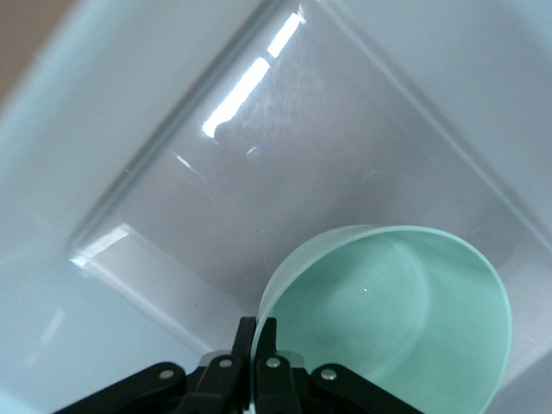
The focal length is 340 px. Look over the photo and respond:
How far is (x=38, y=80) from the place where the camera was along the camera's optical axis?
19.5 cm

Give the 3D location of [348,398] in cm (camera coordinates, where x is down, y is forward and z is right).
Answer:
(5.5, 9.7, 2.1)

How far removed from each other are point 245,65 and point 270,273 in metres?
0.131

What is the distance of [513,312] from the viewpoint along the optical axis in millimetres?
235

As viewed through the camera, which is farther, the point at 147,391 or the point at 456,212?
the point at 456,212

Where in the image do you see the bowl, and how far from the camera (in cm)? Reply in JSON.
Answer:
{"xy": [397, 319], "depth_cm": 21.7}

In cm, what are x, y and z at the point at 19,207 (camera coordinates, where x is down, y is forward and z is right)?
(-0.2, 21.3, -16.7)

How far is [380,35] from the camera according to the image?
19.0cm

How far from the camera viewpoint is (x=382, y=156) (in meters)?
0.205

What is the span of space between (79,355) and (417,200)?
0.732ft

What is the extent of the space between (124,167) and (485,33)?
0.227 m

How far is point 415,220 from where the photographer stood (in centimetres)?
21.6

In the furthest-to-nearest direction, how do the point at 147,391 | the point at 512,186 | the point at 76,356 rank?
the point at 512,186 > the point at 76,356 > the point at 147,391

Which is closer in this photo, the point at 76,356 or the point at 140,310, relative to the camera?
the point at 76,356

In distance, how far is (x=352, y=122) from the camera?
0.200 meters

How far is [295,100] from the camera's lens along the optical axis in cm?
19.6

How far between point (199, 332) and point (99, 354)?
2.48 inches

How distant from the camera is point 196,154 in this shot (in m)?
0.204
